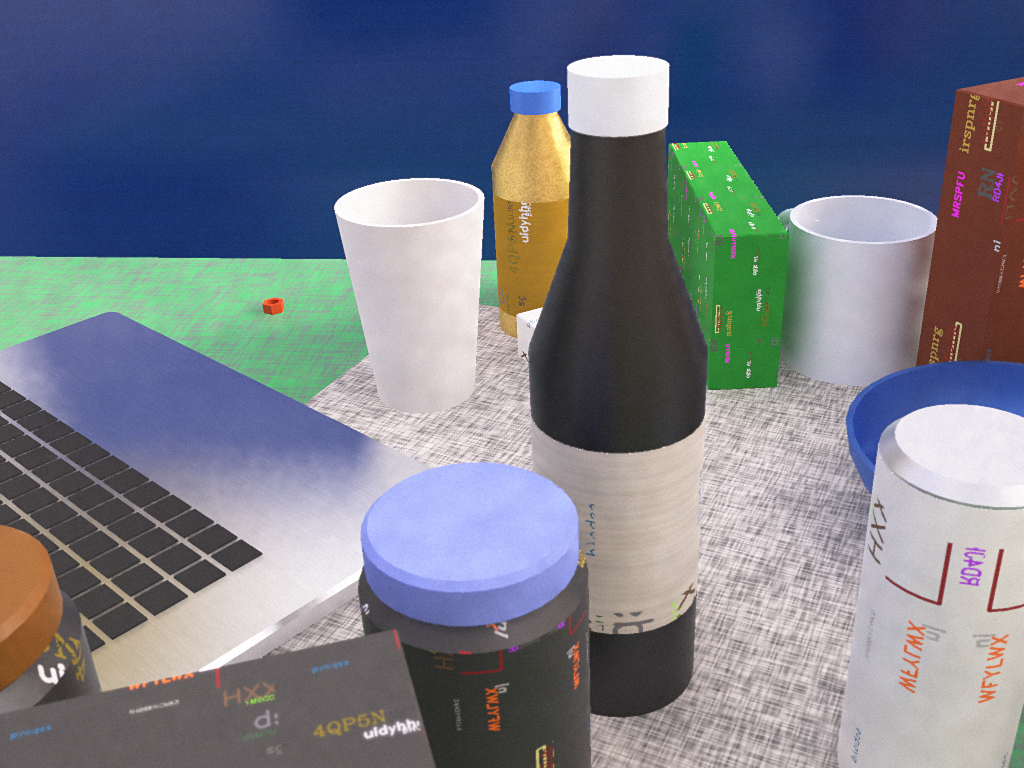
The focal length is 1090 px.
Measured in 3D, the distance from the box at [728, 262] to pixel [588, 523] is 26.2 cm.
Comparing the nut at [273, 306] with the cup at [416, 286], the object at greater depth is the nut.
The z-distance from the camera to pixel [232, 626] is 44.2 cm.
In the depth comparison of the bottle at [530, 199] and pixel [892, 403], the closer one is pixel [892, 403].
